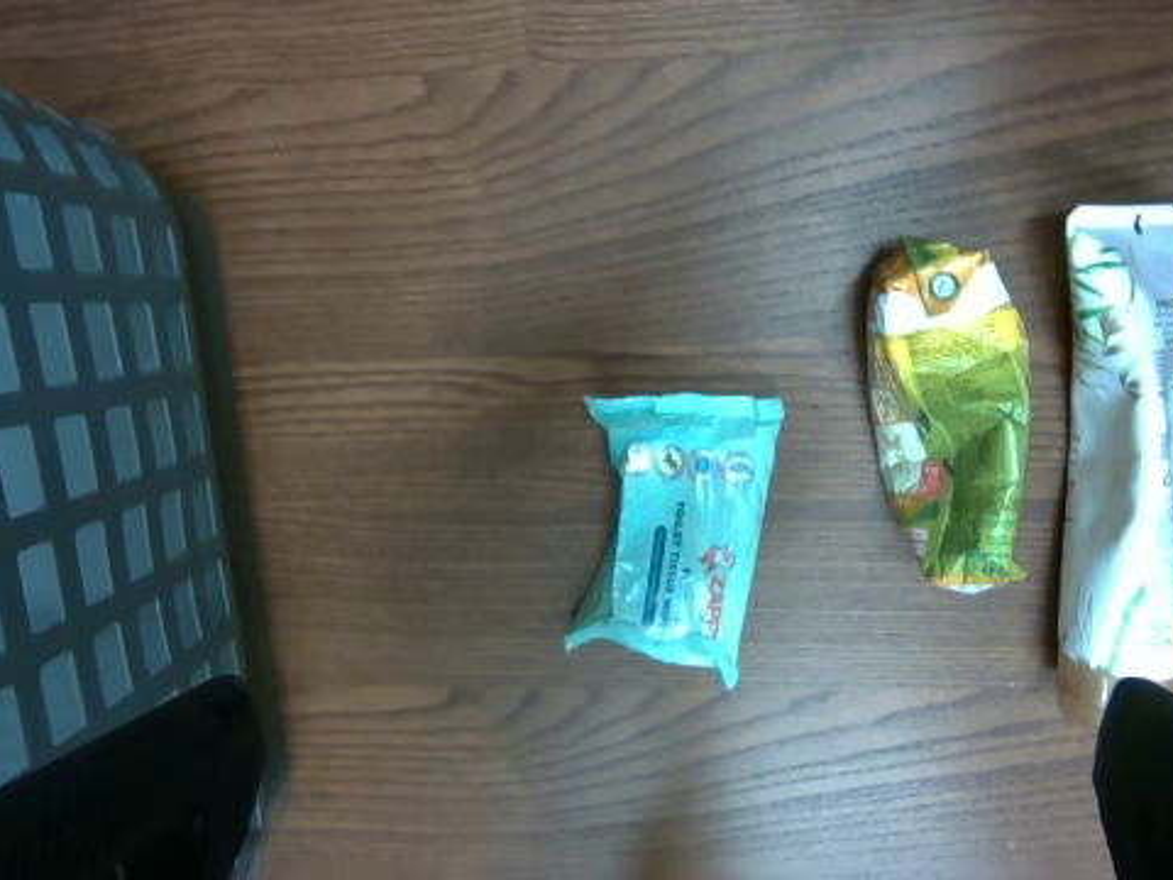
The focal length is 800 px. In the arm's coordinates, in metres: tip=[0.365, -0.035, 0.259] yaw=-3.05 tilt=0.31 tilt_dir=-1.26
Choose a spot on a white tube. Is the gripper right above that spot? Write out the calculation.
White tube: at (1127, 634)
Spot straight below the gripper: (703, 433)
Error right in the picture ≈ 0.169 m
Error up in the picture ≈ -0.072 m
Picture right, in the arm's axes = (cos(yaw), sin(yaw)) = (cos(-3.05), sin(-3.05)) = (-0.996, -0.091)
Picture up, in the arm's axes = (-sin(yaw), cos(yaw)) = (0.091, -0.996)
Move = error right × picture right + error up × picture up = 0.169 × (-0.996, -0.091) + (-0.072) × (0.091, -0.996) = (-0.175, 0.056) m
New position = tip + move = (0.365, -0.035) + (-0.175, 0.056) = (0.190, 0.021) m
Distance to move = √((-0.175)² + 0.056²) = 0.184 m
Lined up (within 0.02 m)? 0.184 ≥ 0.02, so no
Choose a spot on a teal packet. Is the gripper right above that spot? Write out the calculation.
Teal packet: at (692, 441)
Spot straight below the gripper: (703, 433)
Error right in the picture ≈ -0.004 m
Error up in the picture ≈ -0.003 m
Picture right, in the arm's axes = (cos(yaw), sin(yaw)) = (cos(-3.05), sin(-3.05)) = (-0.996, -0.091)
Picture up, in the arm's axes = (-sin(yaw), cos(yaw)) = (0.091, -0.996)
Move = error right × picture right + error up × picture up = -0.004 × (-0.996, -0.091) + (-0.003) × (0.091, -0.996) = (0.004, 0.003) m
New position = tip + move = (0.365, -0.035) + (0.004, 0.003) = (0.369, -0.032) m
Distance to move = √(0.004² + 0.003²) = 0.005 m
Lined up (within 0.02 m)? 0.005 < 0.02, so yes
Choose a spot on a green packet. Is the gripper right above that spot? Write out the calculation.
Green packet: at (946, 333)
Spot straight below the gripper: (703, 433)
Error right in the picture ≈ 0.090 m
Error up in the picture ≈ 0.044 m
Picture right, in the arm's axes = (cos(yaw), sin(yaw)) = (cos(-3.05), sin(-3.05)) = (-0.996, -0.091)
Picture up, in the arm's axes = (-sin(yaw), cos(yaw)) = (0.091, -0.996)
Move = error right × picture right + error up × picture up = 0.090 × (-0.996, -0.091) + 0.044 × (0.091, -0.996) = (-0.086, -0.052) m
New position = tip + move = (0.365, -0.035) + (-0.086, -0.052) = (0.279, -0.087) m
Distance to move = √((-0.086)² + (-0.052)²) = 0.100 m
Lined up (within 0.02 m)? 0.100 ≥ 0.02, so no
